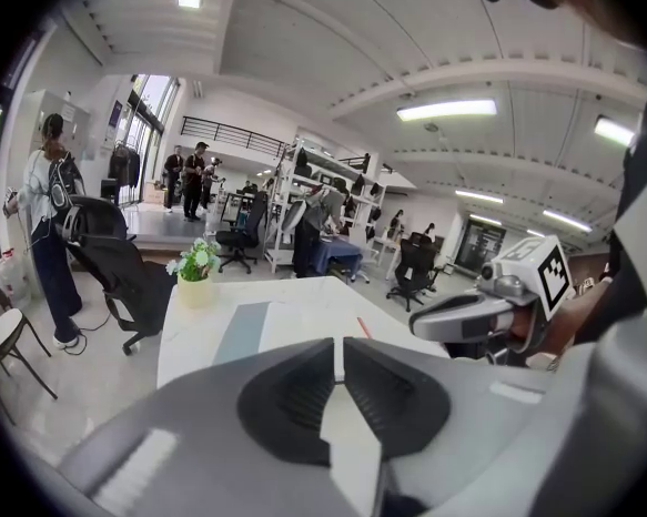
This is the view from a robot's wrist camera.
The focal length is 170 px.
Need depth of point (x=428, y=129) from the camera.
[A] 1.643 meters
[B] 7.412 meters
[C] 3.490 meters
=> A
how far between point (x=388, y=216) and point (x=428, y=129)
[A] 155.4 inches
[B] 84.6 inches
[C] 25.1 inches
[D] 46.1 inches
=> A
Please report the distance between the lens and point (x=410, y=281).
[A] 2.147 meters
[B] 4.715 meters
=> A
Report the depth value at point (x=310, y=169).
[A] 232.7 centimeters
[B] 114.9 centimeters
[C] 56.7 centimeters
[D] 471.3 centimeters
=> A
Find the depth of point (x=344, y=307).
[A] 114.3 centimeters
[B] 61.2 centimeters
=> B
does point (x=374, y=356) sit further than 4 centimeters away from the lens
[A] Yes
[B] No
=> A
